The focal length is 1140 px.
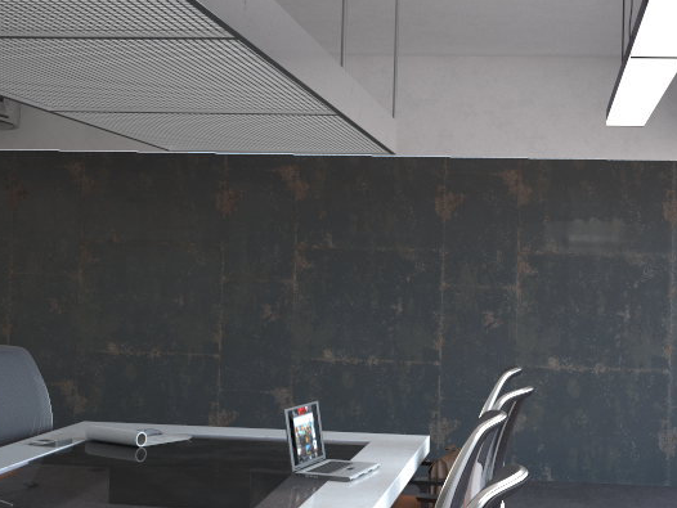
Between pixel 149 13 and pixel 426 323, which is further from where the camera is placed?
pixel 426 323

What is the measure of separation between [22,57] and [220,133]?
209 centimetres

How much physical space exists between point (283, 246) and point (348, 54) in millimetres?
1633

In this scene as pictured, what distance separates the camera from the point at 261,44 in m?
3.60

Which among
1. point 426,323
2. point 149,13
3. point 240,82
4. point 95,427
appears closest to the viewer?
point 149,13

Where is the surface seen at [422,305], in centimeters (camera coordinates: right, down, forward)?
(67, 41, 909)

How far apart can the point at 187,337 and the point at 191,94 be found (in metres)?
4.95

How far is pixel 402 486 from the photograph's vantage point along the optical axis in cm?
495

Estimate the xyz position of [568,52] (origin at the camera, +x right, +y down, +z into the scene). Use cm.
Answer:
(178, -157, 871)

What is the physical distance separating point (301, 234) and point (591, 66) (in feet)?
8.78

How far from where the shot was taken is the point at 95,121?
575cm

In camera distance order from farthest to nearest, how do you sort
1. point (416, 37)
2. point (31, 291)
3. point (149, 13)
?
point (31, 291), point (416, 37), point (149, 13)

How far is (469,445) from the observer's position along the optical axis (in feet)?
11.5

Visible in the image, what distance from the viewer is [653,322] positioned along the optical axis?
8.75 metres

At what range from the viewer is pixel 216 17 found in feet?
10.3

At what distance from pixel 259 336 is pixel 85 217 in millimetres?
1760

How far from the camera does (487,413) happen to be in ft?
12.6

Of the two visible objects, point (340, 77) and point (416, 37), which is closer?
point (340, 77)

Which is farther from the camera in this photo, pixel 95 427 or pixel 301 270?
pixel 301 270

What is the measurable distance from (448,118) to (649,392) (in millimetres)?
2680

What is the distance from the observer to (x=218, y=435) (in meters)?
5.95

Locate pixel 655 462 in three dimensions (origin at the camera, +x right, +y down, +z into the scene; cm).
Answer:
(247, 162, 873)

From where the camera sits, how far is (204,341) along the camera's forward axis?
942 centimetres
